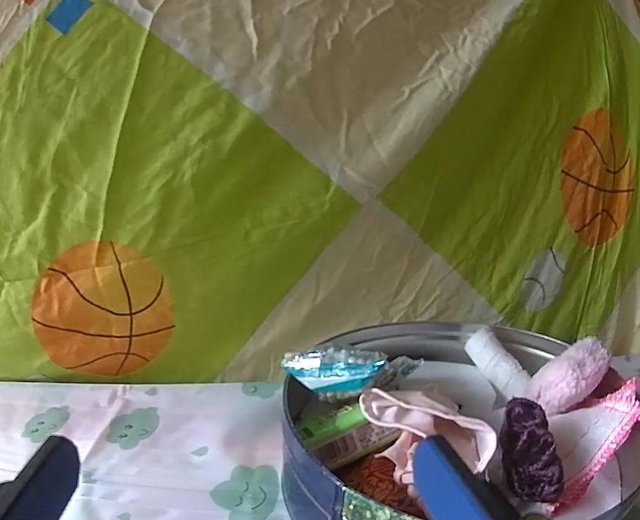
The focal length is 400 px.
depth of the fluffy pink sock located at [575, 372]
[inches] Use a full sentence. The distance from the camera to the fluffy pink sock located at [575, 372] is 9.2 inches.
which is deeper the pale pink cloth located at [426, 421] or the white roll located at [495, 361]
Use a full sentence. From the camera's viewpoint, the farther of the pale pink cloth located at [426, 421] and the white roll located at [495, 361] is the white roll.
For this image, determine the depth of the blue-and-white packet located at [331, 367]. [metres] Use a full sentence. In this image, the depth of the blue-and-white packet located at [331, 367] is roughly 0.238 metres.
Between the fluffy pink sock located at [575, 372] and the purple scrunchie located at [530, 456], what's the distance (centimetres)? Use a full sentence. As the crow flies, the fluffy pink sock located at [575, 372] to the purple scrunchie located at [530, 456] is 8.9 centimetres.
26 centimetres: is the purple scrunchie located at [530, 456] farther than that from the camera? no
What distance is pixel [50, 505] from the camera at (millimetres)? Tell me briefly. Along the camera's viewing axis, pixel [50, 505] is 68 millimetres out.
